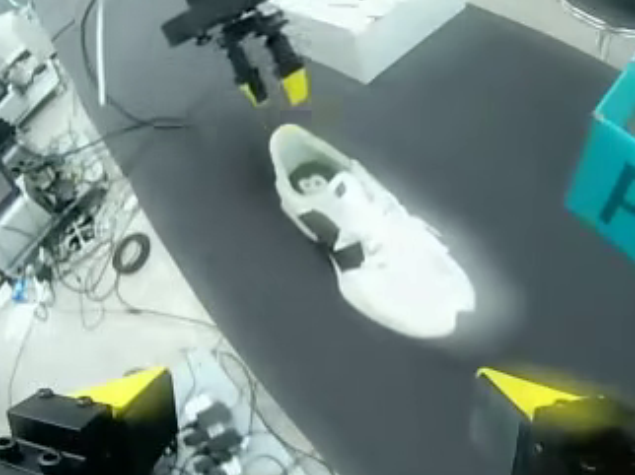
- the shoe at (x=397, y=274) width, estimated: 0.096 metres
- farther target (the white shoebox at (x=353, y=34), the shoe at (x=397, y=274)): The white shoebox
- the shoe at (x=397, y=274) → the white shoebox at (x=353, y=34) length: 0.369 metres
